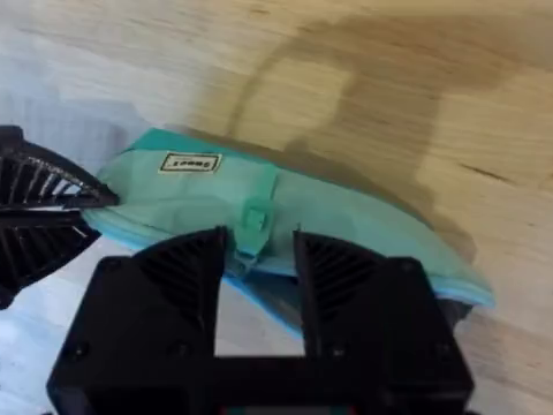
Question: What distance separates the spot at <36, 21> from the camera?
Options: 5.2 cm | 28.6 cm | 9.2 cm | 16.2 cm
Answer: 28.6 cm

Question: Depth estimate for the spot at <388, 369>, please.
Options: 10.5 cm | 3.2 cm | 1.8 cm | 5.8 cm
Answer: 10.5 cm

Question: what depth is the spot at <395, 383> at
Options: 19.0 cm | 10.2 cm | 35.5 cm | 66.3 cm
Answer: 10.2 cm

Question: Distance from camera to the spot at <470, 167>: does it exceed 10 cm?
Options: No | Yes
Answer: Yes

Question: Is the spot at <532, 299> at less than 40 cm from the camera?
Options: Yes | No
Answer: Yes

